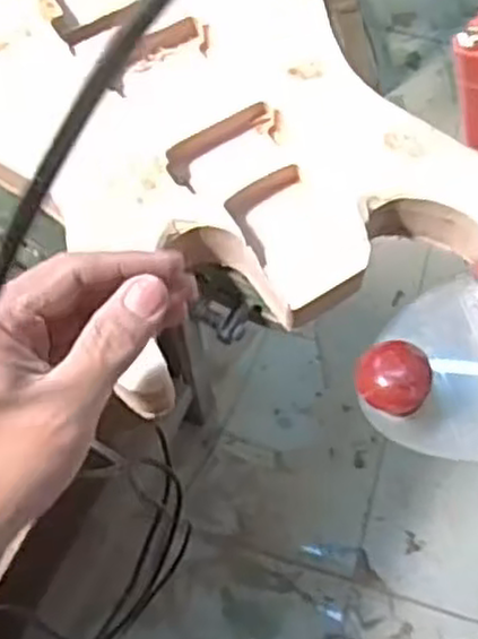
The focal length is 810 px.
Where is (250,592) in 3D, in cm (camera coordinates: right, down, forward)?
(1.9, 44.5, 136.2)

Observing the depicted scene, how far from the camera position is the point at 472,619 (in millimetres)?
1337

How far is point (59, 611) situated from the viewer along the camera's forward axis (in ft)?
3.78

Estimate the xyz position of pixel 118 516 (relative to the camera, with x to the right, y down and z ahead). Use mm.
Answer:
(-174, 281, 1191)

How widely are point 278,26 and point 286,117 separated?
0.08 metres

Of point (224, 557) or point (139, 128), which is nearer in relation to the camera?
point (139, 128)

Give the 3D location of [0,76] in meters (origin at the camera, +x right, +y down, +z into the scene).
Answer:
(-0.158, -0.161, 0.533)

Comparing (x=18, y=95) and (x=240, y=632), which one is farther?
(x=240, y=632)

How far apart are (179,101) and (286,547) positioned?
101.8cm

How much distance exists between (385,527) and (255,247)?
101.0cm

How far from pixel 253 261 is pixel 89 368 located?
0.19 m

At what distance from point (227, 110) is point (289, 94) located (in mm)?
41

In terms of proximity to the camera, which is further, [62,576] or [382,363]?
[62,576]

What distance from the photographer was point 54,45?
538 mm

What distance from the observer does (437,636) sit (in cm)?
131.2

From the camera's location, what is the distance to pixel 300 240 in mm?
487

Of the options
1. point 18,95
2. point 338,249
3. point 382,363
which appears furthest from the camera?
point 18,95

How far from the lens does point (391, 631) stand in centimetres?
132.5

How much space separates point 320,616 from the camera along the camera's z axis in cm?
133.9

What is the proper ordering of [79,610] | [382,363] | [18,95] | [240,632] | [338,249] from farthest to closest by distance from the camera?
[240,632]
[79,610]
[18,95]
[338,249]
[382,363]

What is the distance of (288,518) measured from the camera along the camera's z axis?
140.1 cm

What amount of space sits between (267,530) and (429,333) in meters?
1.07

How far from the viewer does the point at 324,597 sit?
4.440ft
